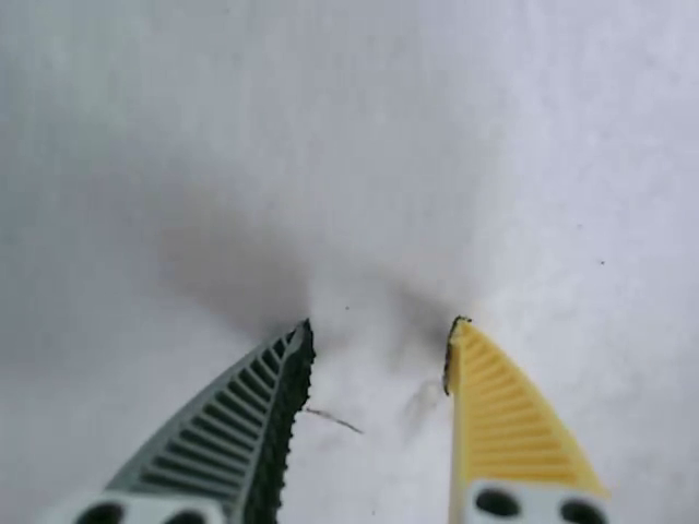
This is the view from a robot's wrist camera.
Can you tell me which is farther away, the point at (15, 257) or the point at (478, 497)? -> point at (15, 257)
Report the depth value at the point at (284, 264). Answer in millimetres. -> 137
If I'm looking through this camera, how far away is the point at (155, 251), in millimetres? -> 134
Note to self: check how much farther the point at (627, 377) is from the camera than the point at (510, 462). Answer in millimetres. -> 69
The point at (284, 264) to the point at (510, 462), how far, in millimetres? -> 79
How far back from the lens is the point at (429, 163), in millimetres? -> 133
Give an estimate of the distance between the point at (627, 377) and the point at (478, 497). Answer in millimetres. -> 99
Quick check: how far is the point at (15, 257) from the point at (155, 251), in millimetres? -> 37
